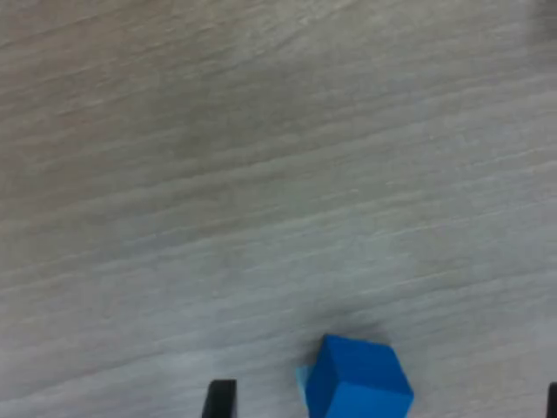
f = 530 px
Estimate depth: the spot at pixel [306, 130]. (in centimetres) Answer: 15.8cm
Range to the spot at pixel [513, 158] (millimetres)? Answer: 166mm
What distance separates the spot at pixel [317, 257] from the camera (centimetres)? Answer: 17.4cm
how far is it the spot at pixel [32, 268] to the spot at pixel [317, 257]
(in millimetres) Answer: 90mm
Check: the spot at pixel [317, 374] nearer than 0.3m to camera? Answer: Yes
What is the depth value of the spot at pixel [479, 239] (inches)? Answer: 6.9in
